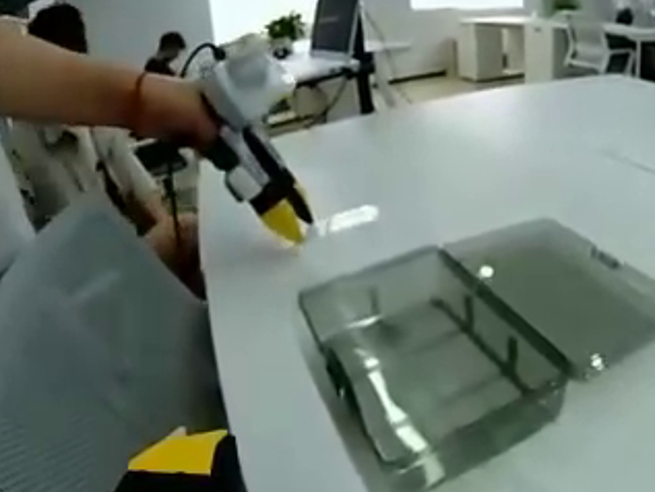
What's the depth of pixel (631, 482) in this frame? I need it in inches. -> 6.7
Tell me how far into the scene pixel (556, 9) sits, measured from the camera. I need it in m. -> 3.338
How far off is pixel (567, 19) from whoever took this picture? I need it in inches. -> 115.5
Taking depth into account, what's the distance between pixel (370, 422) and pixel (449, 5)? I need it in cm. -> 545.8
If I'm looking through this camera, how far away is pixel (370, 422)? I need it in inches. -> 10.2
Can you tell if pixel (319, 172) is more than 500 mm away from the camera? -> Yep.
